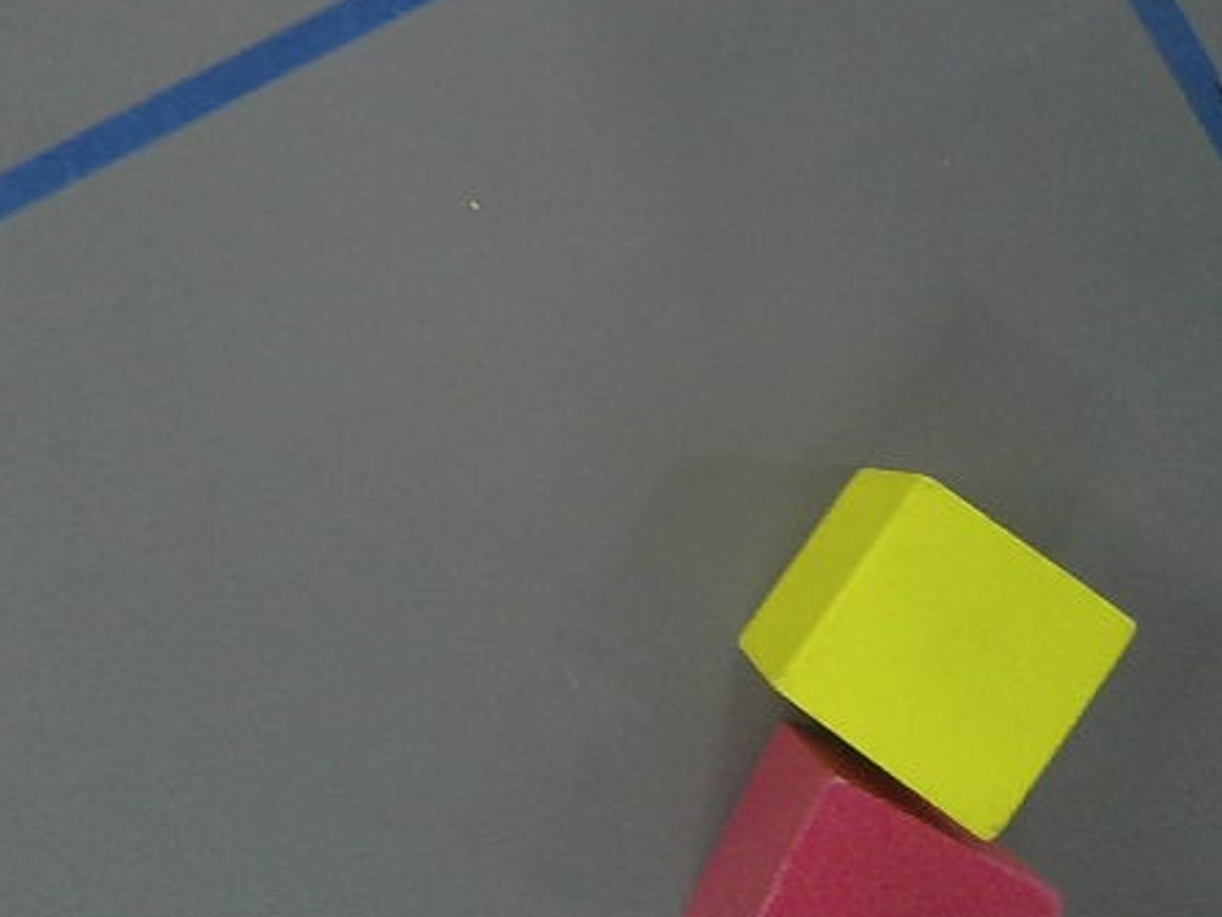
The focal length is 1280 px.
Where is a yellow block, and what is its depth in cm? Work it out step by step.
Pixel: (917, 629)
Edges: (804, 549), (1066, 736)
Size in pixels = √((1066 − 804)² + (736 − 549)²) = 322 px
True size ≈ 5.9 cm
Distance = focal length × true size ÷ size in pixels = 1280 × 5.9 ÷ 322 = 23.5 cm
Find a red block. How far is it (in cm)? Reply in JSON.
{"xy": [838, 877], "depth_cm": 23.4}
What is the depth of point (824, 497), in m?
0.275
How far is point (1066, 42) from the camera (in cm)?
28.4
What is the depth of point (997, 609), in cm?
23.5
